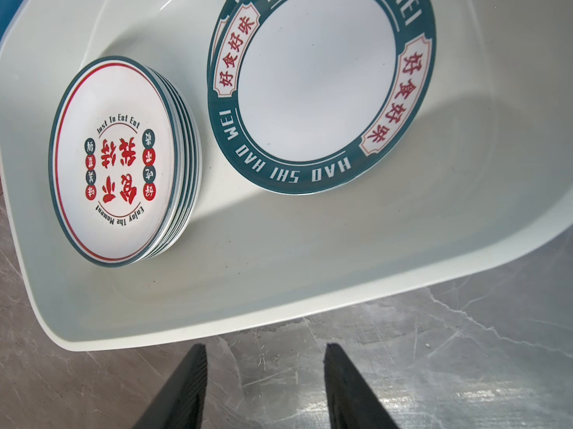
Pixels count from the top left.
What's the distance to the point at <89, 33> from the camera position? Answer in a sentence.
In this image, the depth of the point at <89, 33> is roughly 27.8 cm.
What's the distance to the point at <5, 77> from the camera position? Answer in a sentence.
In this image, the depth of the point at <5, 77> is roughly 26.7 cm.
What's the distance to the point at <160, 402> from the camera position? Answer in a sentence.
In this image, the depth of the point at <160, 402> is roughly 6.6 cm.
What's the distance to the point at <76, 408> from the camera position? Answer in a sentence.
In this image, the depth of the point at <76, 408> is roughly 38.9 cm.
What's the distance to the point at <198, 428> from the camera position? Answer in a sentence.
In this image, the depth of the point at <198, 428> is roughly 9.1 cm.
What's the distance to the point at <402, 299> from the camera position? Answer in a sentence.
In this image, the depth of the point at <402, 299> is roughly 21.8 cm.
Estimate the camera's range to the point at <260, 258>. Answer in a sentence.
Seen from the camera, the point at <260, 258> lies at a depth of 25.7 cm.
